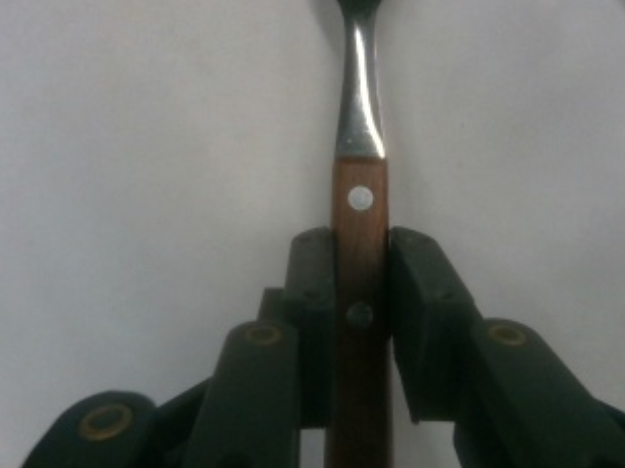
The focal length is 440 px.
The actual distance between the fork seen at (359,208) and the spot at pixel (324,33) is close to 2.6 inches.
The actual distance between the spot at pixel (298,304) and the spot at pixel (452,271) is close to 1.1 inches.
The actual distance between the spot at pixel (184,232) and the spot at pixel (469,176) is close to 3.2 inches.
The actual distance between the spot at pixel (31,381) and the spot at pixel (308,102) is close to 4.3 inches.
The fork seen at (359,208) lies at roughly 3.6 inches from the camera.
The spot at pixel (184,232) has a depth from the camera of 4.9 inches.
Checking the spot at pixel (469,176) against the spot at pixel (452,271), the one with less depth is the spot at pixel (452,271).
